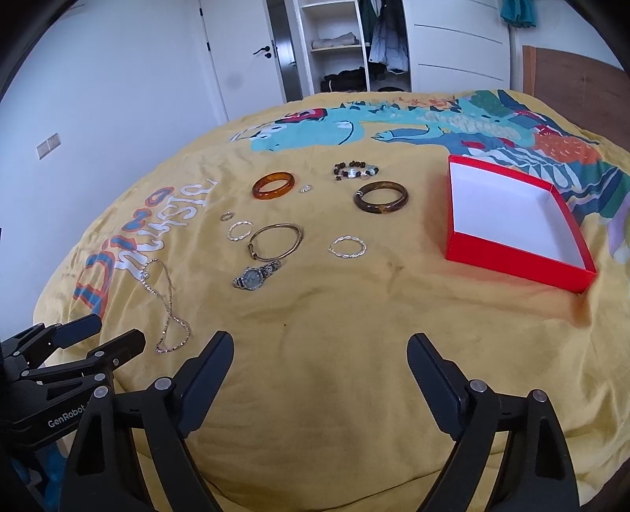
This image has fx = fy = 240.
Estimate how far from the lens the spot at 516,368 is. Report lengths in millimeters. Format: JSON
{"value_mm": 137}
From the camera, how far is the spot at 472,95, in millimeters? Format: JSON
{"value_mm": 762}
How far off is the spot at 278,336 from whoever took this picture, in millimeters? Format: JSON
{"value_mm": 203}
